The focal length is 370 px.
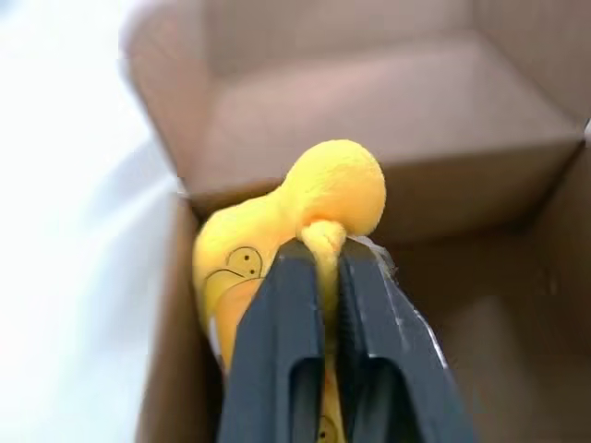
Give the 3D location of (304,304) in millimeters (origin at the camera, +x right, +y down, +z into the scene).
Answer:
(2, 14, 64)

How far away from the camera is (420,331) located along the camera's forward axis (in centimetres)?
6.2

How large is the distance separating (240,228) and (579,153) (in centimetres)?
12.9

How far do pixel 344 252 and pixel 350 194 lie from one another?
0.055ft

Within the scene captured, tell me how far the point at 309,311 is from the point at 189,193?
0.098 meters

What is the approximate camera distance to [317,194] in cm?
9.2

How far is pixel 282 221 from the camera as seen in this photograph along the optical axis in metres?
0.107

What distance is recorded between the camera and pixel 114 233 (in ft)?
0.691

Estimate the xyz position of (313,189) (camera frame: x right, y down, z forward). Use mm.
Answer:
(5, -8, 93)

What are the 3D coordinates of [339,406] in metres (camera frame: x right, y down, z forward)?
(0.009, 0.036, 0.071)

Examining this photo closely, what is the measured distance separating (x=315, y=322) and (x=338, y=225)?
0.034 metres

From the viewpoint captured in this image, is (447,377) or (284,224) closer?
(447,377)

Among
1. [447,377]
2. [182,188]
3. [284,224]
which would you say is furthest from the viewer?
[182,188]

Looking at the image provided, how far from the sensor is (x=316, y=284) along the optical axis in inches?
2.72

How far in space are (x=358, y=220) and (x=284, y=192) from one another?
0.027 metres

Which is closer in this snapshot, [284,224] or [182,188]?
[284,224]

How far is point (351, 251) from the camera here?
83mm

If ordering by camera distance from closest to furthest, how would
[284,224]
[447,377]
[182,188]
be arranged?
[447,377]
[284,224]
[182,188]

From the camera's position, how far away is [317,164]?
3.77 inches

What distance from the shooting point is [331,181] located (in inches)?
3.62

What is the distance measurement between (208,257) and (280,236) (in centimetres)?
2.8

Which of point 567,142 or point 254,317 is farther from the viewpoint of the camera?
point 567,142

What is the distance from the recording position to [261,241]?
11.1 cm
